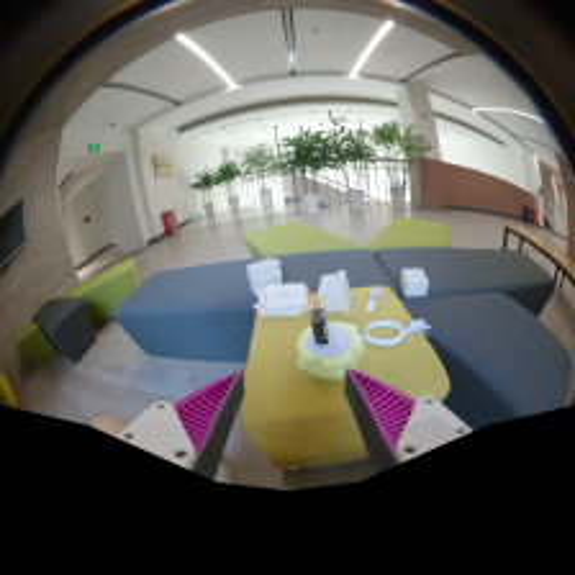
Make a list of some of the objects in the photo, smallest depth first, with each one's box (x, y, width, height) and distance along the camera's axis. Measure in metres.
wooden table: [241, 288, 208, 182]; 0.333 m
white coiled cable: [362, 318, 69, 29]; 0.452 m
white box: [318, 270, 34, 43]; 0.552 m
white tissue pack: [254, 282, 59, 34]; 0.604 m
white box: [400, 270, 29, 28]; 0.642 m
white tissue pack: [246, 259, 36, 36]; 0.779 m
green ottoman: [367, 218, 82, 34]; 1.283 m
green ottoman: [62, 259, 77, 67]; 1.390 m
green ottoman: [244, 223, 121, 34]; 1.413 m
potted plant: [329, 113, 48, 97]; 3.230 m
potted plant: [372, 123, 57, 85]; 3.262 m
potted plant: [280, 128, 51, 88]; 3.329 m
potted plant: [241, 144, 36, 61]; 5.239 m
potted plant: [216, 162, 25, 51]; 5.374 m
potted plant: [190, 167, 26, 51]; 5.519 m

